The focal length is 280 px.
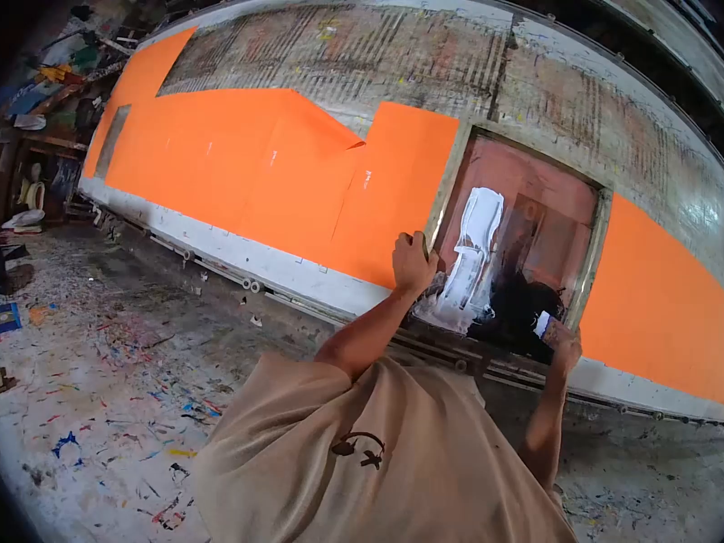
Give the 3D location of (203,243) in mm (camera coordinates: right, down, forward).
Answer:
(-507, -93, 783)

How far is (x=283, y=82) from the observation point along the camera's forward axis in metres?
0.713

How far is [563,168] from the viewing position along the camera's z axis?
54.2cm

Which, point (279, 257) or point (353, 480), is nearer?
point (353, 480)

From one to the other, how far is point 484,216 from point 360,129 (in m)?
0.392

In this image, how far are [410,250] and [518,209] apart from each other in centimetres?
29.8

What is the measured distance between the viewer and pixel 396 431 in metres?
0.250

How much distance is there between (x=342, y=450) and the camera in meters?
0.194

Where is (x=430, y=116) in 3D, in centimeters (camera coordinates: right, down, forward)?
(17.4, -41.0, 63.5)

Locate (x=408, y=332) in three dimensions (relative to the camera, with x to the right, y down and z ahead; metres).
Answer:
(0.113, 0.147, 0.660)

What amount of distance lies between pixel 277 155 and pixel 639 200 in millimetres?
1093

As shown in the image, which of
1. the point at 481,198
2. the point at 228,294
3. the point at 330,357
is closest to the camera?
the point at 330,357

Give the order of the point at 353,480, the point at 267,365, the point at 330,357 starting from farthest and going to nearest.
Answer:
the point at 330,357
the point at 267,365
the point at 353,480

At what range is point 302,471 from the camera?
0.160 m

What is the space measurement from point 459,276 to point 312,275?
37.2cm

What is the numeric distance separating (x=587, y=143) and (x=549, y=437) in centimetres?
75.0

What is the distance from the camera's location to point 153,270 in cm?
156.9

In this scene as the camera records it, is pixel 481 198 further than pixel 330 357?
Yes

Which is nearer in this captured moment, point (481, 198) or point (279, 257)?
point (481, 198)

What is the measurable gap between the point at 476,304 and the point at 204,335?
120.7 centimetres

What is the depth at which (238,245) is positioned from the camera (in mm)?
762

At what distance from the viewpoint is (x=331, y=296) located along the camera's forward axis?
0.695 metres

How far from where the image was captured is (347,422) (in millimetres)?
237
